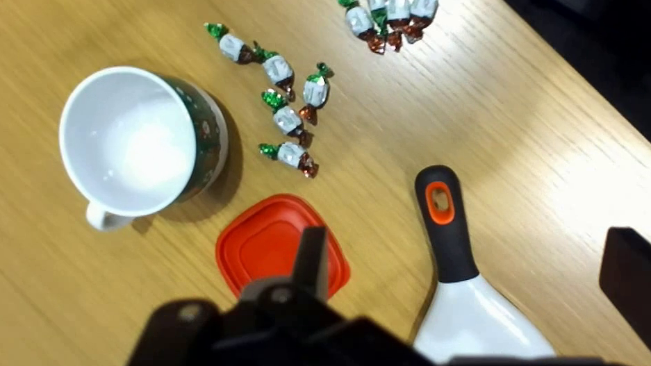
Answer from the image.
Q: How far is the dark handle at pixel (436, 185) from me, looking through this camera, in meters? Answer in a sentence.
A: The depth of the dark handle at pixel (436, 185) is 0.428 m.
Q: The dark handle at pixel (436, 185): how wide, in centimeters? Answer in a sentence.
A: From the image, the width of the dark handle at pixel (436, 185) is estimated at 3.4 cm.
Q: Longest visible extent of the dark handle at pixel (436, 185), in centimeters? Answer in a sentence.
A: The overall length of the dark handle at pixel (436, 185) works out to 10.6 cm.
